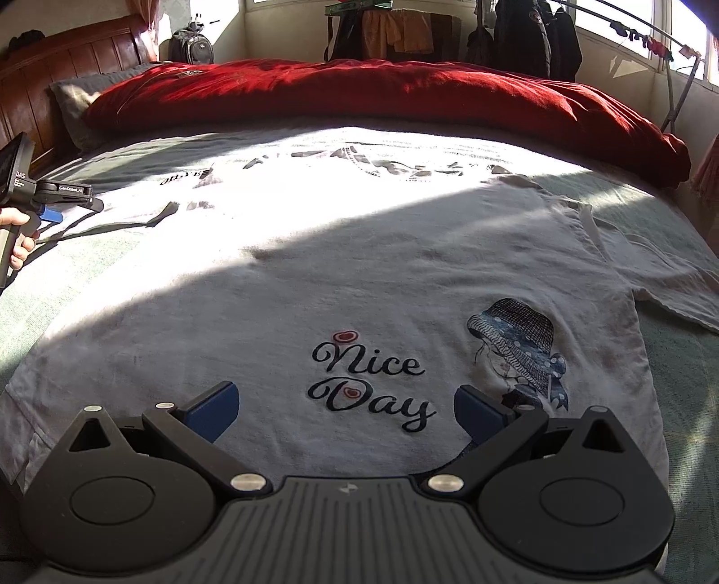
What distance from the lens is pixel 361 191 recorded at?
34.1cm

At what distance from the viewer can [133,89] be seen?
2.506 ft

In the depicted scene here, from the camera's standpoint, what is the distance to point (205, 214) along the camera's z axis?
1.034ft

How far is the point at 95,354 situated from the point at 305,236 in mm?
196

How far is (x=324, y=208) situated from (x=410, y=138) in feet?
0.97

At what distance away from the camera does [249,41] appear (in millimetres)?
1888

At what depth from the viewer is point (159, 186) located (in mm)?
413

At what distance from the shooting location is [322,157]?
1.386ft

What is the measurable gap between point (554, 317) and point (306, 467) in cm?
18.7

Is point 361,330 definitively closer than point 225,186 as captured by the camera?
Yes

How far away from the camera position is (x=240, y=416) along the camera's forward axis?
0.17m

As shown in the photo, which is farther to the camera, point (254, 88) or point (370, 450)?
point (254, 88)

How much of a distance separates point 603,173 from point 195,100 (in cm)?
94.2

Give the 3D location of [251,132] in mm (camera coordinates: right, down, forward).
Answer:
(-195, -358, 592)

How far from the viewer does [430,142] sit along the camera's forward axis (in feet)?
1.60

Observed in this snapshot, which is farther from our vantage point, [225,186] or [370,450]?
[225,186]

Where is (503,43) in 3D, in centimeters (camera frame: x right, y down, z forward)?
(72.8, -124.3, 106.5)

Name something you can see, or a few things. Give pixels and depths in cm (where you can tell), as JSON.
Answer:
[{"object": "red duvet", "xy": [359, 94], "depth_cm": 58.8}, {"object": "rack", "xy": [669, 96]}, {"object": "white T-shirt", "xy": [359, 279], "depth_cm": 23.9}]
